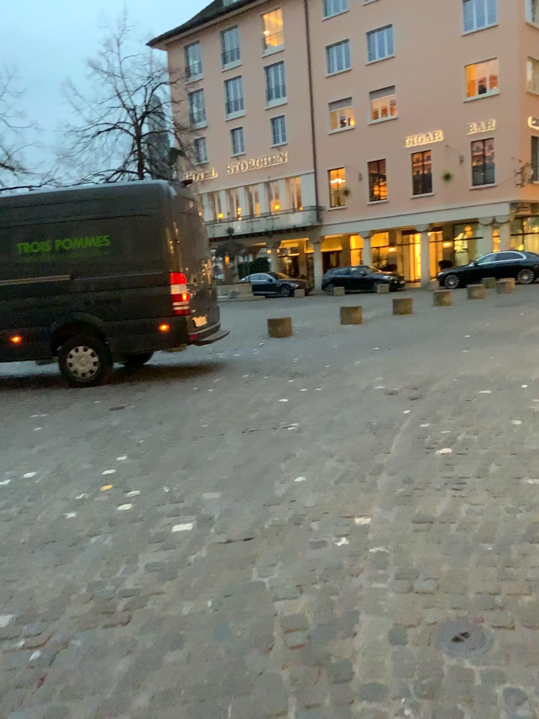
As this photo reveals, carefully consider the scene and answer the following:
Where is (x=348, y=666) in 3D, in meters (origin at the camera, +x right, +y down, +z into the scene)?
(0.27, 1.05, 1.99)

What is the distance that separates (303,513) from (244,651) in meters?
1.21

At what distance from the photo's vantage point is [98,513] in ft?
11.6

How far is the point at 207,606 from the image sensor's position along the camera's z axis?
2436 mm

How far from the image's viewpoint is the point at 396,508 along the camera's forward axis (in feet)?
10.7

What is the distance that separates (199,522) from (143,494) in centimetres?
65

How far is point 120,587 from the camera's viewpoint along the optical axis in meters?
2.66

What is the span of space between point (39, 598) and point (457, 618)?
177 cm

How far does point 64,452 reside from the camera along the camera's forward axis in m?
4.86

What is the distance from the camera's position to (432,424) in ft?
15.8

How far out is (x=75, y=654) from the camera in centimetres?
219

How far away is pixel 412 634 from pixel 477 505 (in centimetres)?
125

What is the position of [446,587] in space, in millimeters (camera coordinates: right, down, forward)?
(724, 957, 2420)

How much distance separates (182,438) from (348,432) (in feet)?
4.53

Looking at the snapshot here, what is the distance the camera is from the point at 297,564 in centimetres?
272

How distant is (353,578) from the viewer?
2549 millimetres

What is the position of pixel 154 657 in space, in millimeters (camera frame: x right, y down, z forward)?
(-408, 1096, 2135)
